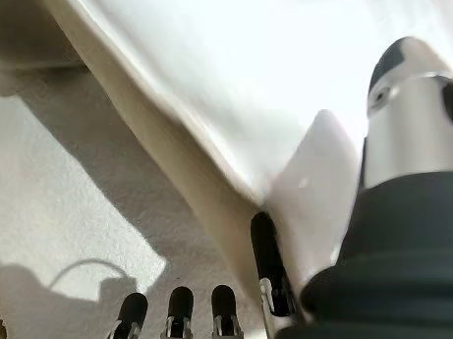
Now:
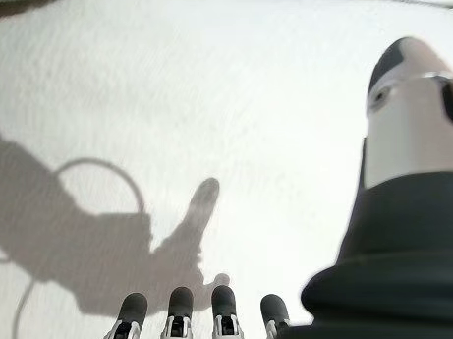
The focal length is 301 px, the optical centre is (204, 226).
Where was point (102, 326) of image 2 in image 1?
out of view
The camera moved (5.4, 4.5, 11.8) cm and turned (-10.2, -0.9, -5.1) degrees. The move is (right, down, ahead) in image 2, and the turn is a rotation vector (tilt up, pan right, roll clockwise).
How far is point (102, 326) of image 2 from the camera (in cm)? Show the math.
Same point in image 1: out of view, so can't triangulate
Estimated depth ≈ 25.7 cm
